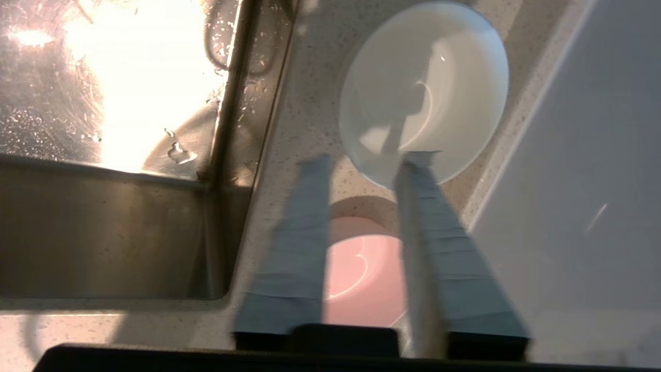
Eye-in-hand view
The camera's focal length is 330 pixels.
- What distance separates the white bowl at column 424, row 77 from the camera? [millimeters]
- 259 millimeters
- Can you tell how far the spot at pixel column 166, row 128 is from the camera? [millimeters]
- 418 millimeters
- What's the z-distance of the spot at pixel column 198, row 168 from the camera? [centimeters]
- 45.1 centimeters
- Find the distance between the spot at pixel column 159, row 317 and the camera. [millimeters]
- 286 millimeters
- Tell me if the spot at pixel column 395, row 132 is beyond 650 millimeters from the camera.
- nope
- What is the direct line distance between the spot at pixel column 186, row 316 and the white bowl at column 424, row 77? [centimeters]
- 28.2 centimeters
